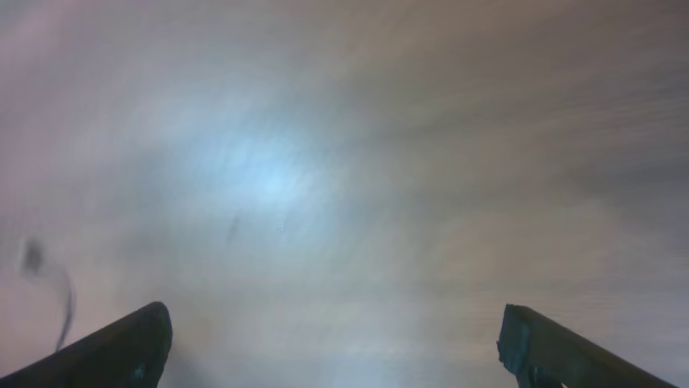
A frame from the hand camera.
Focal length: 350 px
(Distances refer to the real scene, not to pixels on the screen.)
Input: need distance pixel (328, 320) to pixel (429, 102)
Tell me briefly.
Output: About 17.8 centimetres apart.
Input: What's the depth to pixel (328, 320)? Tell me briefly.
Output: Estimated at 27.3 centimetres.
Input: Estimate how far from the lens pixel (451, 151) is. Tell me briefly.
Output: About 21.9 centimetres from the camera.
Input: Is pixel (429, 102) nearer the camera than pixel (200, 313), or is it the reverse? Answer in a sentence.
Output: Pixel (429, 102) is closer to the camera.
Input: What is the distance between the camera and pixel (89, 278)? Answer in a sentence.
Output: It's 39.3 centimetres away.
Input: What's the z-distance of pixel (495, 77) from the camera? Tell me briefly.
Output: Around 20.3 centimetres.
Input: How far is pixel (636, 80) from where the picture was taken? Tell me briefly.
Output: About 17.8 centimetres from the camera.
